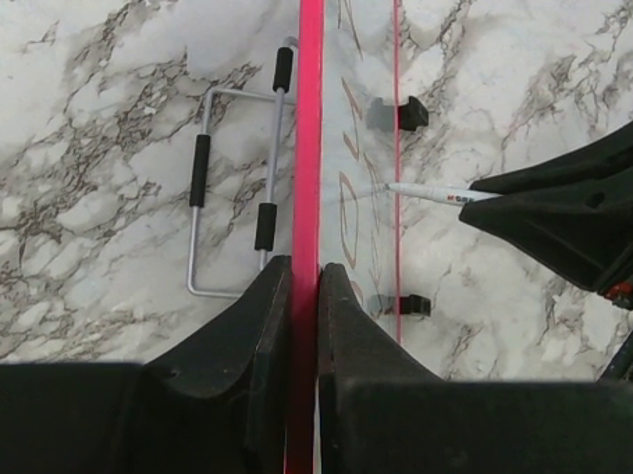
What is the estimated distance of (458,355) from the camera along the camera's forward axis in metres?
0.42

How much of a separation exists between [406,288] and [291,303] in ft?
1.05

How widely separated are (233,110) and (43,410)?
392 millimetres

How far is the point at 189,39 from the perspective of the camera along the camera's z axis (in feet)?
1.34

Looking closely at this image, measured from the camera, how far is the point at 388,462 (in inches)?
1.26

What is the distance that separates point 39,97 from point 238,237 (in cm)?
16.7

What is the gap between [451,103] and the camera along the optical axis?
46.1 cm

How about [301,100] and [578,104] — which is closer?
[301,100]

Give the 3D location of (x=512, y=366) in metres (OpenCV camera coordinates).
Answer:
(0.156, 0.103, 0.435)

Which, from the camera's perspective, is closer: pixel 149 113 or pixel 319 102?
pixel 319 102

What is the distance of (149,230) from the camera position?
0.38 meters

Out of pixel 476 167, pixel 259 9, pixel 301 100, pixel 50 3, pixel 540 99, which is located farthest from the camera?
pixel 540 99

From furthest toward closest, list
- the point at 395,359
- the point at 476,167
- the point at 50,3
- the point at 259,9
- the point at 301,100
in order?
1. the point at 476,167
2. the point at 259,9
3. the point at 50,3
4. the point at 301,100
5. the point at 395,359

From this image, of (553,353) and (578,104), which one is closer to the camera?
(553,353)

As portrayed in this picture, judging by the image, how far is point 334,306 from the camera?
10.9 cm

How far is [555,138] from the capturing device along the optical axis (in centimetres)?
48.5

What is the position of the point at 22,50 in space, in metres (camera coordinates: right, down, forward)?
(-0.204, -0.130, 0.374)

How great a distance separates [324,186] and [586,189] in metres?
0.16

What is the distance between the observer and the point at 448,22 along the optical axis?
0.47m

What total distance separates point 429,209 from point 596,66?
0.24 meters

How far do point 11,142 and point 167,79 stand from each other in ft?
0.37

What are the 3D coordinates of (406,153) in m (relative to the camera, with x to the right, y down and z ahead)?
(0.074, -0.068, 0.441)

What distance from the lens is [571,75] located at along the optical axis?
19.78 inches
